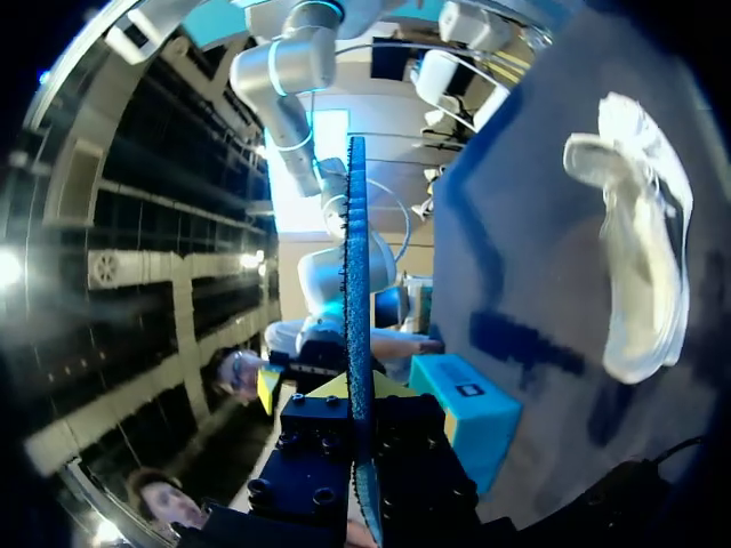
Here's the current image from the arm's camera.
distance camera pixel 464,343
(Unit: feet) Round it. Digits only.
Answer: 2
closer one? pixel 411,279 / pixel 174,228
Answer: pixel 411,279
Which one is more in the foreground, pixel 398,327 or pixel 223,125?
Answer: pixel 398,327
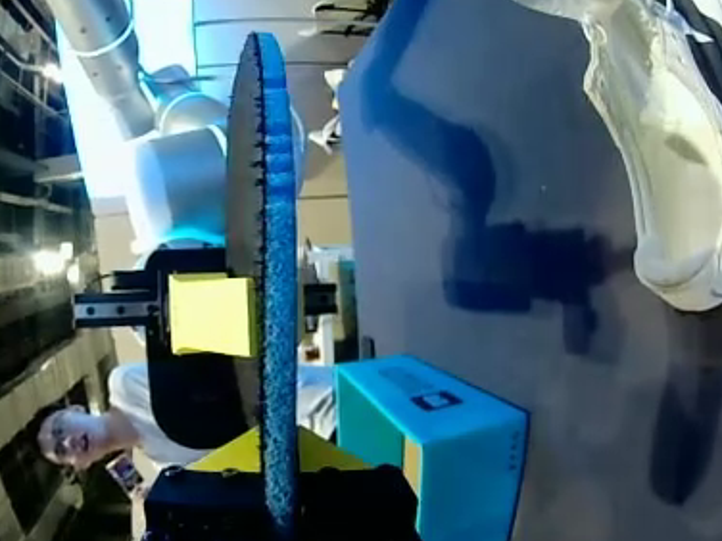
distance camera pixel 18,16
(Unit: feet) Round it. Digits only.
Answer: 10
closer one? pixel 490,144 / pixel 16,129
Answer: pixel 490,144
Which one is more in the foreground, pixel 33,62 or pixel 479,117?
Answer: pixel 479,117
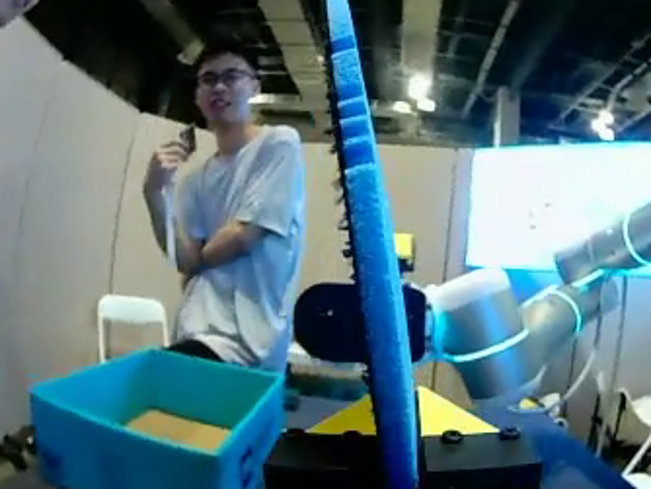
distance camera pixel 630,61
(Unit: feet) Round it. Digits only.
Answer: 12
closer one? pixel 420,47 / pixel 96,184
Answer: pixel 96,184
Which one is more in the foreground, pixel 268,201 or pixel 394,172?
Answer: pixel 268,201
